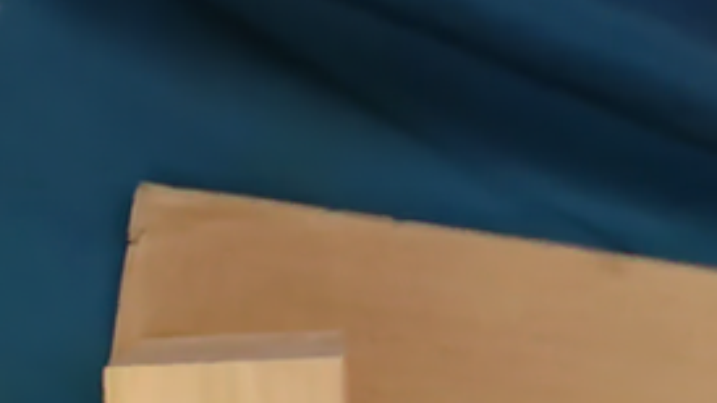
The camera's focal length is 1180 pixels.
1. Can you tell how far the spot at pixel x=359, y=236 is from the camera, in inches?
13.7
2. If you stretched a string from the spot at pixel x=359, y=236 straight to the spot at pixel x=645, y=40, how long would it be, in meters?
0.097
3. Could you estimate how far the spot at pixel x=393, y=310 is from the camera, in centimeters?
34.9
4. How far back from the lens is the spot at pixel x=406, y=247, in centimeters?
35.0
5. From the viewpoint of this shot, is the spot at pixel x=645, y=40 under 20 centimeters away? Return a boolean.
false
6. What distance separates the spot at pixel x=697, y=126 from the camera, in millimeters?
335
